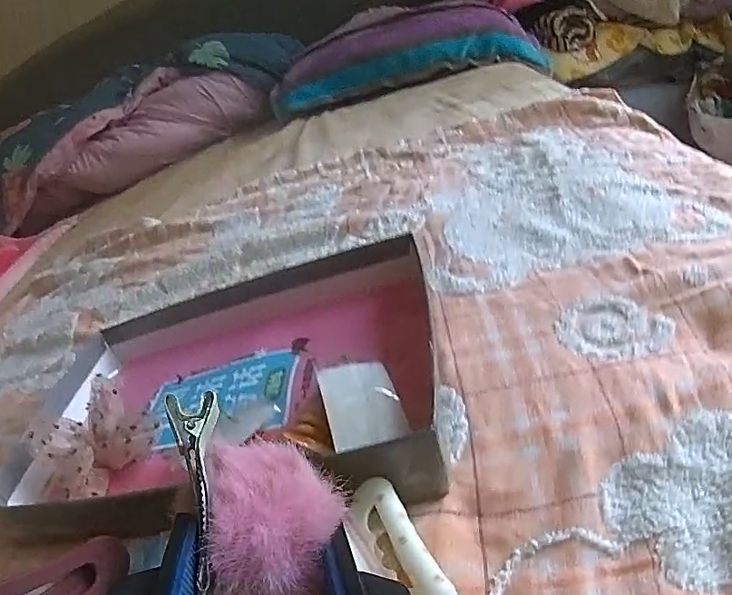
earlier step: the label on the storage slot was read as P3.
Of point (100,108) and point (676,529), which sits deeper in the scene? Return JSON.
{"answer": "point (100,108)"}
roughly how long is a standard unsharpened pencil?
it's about 19 cm long.
How far away from the viewer does the grey box at pixel (390,459) sit? Report lengths in inches. Return JSON.
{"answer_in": 9.5}
Okay, point (475,13) versus point (458,361): which one's closer to the camera? Return JSON.
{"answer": "point (458,361)"}
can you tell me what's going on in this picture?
a gripper is holding a fluffy pink pom-pom with a metal clip over an open box on a bed with a peach and white bedspread.
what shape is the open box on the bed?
it's rectangular.
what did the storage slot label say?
it said P3
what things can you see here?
a pom-pom clip, an open box, a blue packet, a spotted bow, a bedspread and some bedding
Check whether the distance from the camera to the pink pom-pom hair clip at pixel (268,513) is below 2 inches. Return JSON.
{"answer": false}
